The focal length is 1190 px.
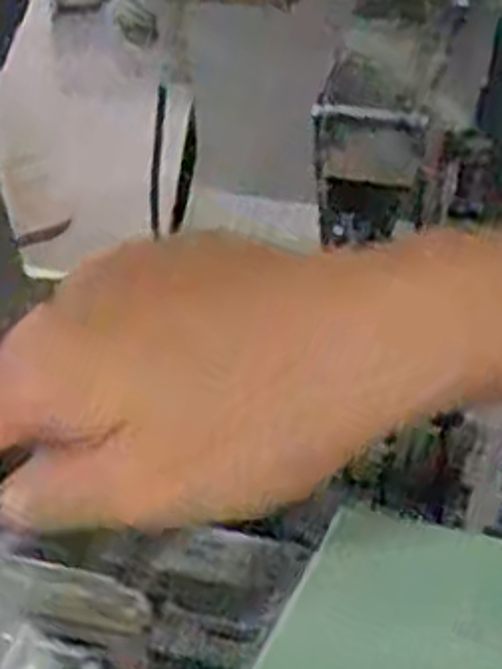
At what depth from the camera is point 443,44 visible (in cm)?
49.6

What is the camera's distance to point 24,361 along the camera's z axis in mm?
271

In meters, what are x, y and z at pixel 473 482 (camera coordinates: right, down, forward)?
(0.067, 0.044, 0.353)

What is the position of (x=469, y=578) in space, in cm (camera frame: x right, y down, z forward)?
(6.1, 6.8, 32.4)

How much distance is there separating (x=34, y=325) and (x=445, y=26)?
0.281 meters

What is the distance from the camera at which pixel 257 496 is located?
25.7 cm

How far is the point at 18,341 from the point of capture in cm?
27.7

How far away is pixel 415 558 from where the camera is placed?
1.074 ft

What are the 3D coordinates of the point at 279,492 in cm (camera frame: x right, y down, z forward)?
(0.6, 3.5, 25.8)

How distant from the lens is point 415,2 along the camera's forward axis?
1.565ft

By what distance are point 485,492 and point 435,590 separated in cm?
4.4

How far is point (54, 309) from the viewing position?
0.908 ft

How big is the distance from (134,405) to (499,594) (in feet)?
0.404

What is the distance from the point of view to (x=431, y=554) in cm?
33.1

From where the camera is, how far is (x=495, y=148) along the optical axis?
0.498 meters
